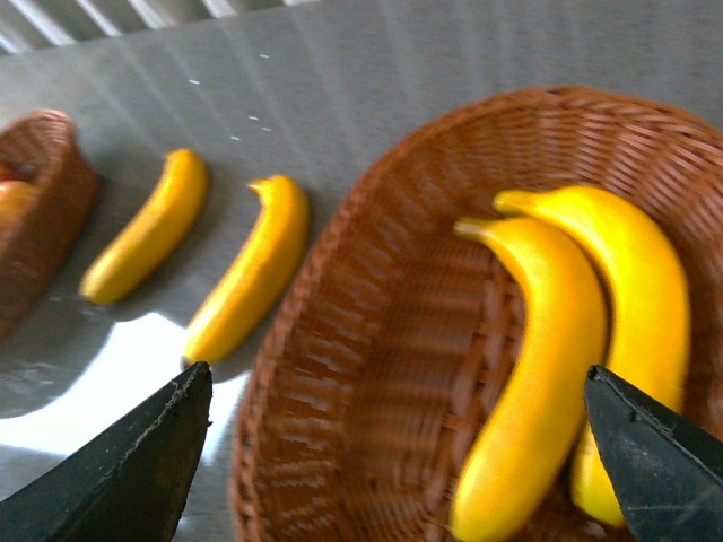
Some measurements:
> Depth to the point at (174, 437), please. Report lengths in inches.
3.2 inches
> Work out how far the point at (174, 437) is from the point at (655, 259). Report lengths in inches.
9.6 inches
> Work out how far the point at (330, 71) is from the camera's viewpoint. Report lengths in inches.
20.3 inches
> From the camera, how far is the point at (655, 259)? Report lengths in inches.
9.2 inches
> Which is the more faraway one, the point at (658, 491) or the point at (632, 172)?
the point at (632, 172)
